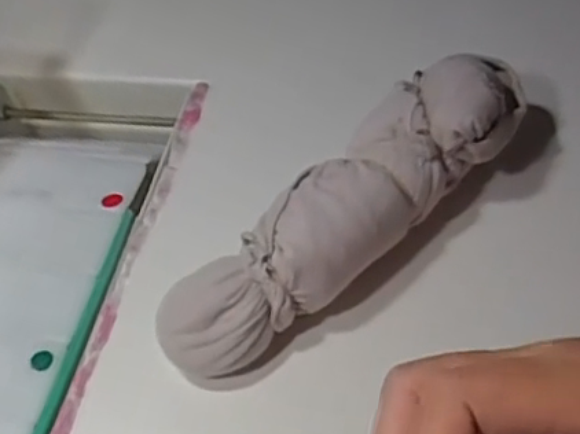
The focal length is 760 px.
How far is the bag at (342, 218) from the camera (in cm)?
36.1
